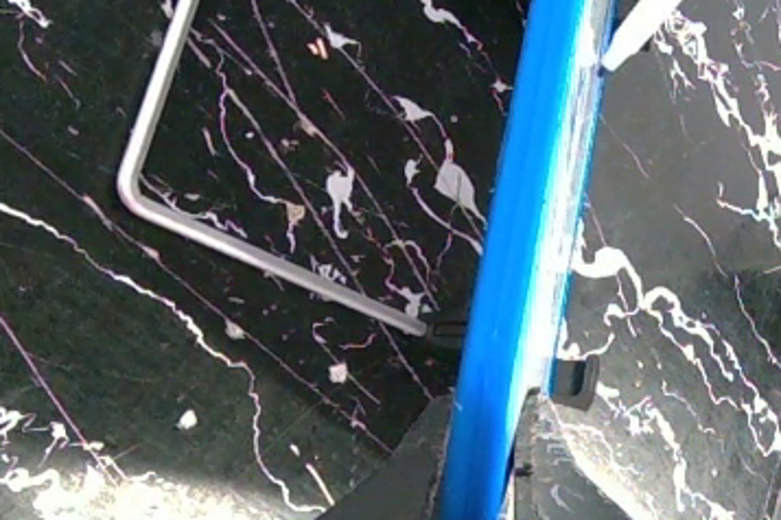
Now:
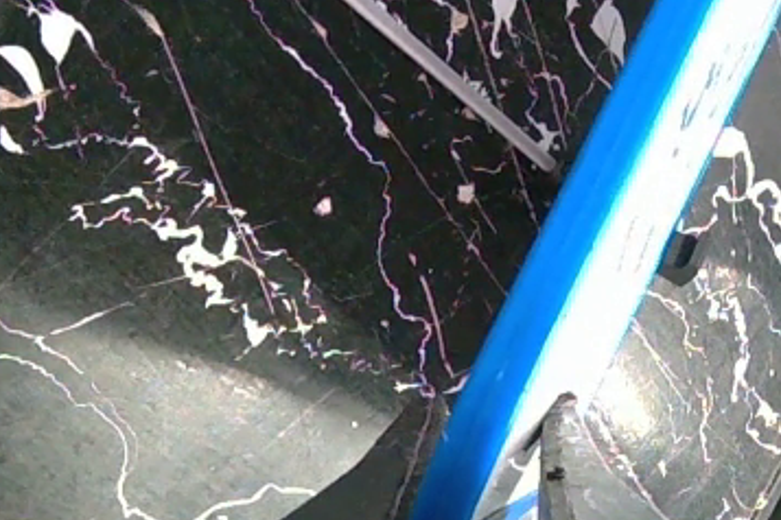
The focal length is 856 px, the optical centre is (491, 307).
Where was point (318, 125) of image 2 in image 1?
[166, 342]
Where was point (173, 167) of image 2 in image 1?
[16, 417]
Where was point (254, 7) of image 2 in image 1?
[78, 247]
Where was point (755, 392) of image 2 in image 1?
[702, 495]
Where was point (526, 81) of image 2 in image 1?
[379, 253]
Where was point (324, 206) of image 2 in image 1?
[188, 419]
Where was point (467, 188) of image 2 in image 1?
[338, 368]
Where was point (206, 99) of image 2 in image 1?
[41, 344]
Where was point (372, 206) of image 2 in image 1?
[240, 407]
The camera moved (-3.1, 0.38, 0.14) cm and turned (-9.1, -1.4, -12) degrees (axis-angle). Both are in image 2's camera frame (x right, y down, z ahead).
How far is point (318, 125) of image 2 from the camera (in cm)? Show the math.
Same point in image 1: (166, 342)
Lens distortion: small
With the camera's turn undone = (166, 342) rotated by (9.1, 1.4, 12) degrees = (200, 140)
Shift in x = 200 − 318 = -118 px
Pixels from centre = 200 − 491 = -291 px
Depth = (focal length × move right − pixels from centre × move ahead) / shift = (856 × (-3.1) − (-291) × 0.14) / (-118) = (-2653.6 − (-40.74)) / (-118) = -2612.86 / (-118) = 22.1 cm
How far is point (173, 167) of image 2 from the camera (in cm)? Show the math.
Same point in image 1: (16, 417)
Lens distortion: small
With the camera's turn undone = (16, 417) rotated by (9.1, 1.4, 12) degrees = (44, 183)
Shift in x = 44 − 173 = -129 px
Pixels from centre = 44 − 491 = -447 px
Depth = (focal length × move right − pixels from centre × move ahead) / shift = (856 × (-3.1) − (-447) × 0.14) / (-129) = (-2653.6 − (-62.58)) / (-129) = -2591.02 / (-129) = 20.1 cm
